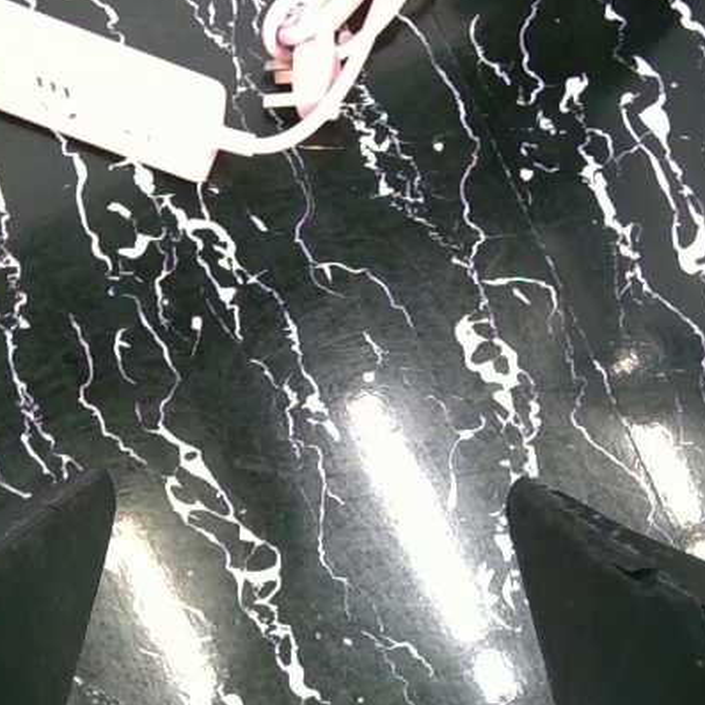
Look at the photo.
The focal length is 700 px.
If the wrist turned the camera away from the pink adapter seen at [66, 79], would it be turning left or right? right
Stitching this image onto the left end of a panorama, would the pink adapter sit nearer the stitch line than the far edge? no
